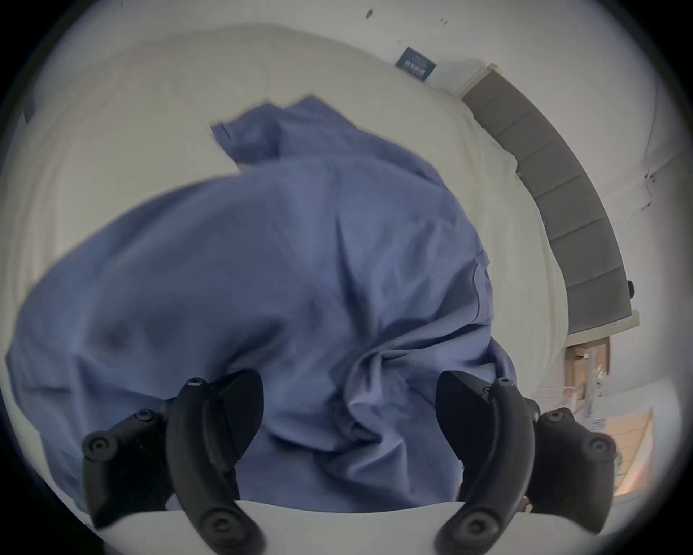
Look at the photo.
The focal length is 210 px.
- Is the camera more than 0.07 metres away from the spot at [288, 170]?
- yes
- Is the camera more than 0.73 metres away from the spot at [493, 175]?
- no
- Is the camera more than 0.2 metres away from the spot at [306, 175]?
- no
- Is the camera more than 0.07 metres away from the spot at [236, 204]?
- yes
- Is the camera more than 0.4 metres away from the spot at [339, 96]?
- no
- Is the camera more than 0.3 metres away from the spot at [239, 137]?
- no
